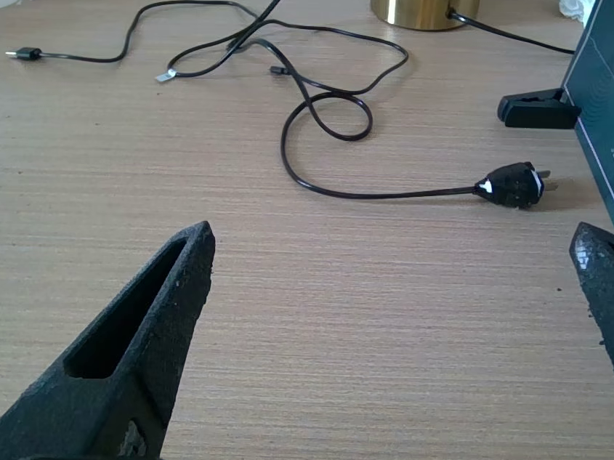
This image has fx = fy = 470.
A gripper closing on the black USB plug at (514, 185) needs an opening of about 3.4 cm.
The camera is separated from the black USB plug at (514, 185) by 34.1 cm.
